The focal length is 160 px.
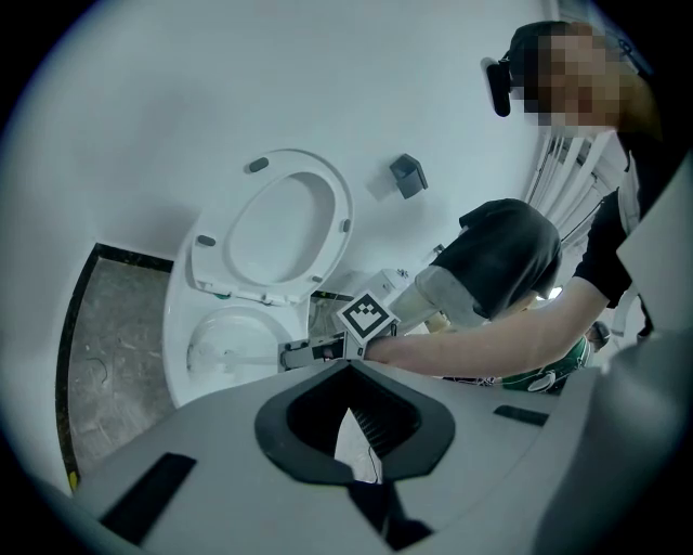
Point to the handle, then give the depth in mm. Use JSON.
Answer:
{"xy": [261, 359], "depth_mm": 502}

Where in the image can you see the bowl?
(174, 337)

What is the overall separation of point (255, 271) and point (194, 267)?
0.15 metres

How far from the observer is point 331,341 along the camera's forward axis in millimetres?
243

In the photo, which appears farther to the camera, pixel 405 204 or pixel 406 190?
pixel 405 204

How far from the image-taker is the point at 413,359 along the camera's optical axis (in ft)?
0.67

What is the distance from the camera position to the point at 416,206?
91.9cm

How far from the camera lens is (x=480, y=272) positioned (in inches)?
19.52

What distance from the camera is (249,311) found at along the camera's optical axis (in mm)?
463

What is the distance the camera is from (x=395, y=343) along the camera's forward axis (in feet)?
0.73

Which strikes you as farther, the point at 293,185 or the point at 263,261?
the point at 263,261

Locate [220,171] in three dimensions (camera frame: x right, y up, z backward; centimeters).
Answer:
(-45.4, 38.4, -45.4)

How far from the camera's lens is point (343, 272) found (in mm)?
1232

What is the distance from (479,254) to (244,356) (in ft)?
3.11

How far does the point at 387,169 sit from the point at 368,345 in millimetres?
778

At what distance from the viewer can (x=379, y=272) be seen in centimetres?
116.2

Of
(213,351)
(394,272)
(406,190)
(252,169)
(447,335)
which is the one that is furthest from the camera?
(394,272)

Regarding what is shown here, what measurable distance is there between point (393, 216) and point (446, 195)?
0.41 m

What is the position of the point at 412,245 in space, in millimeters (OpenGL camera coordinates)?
(531, 245, -1226)
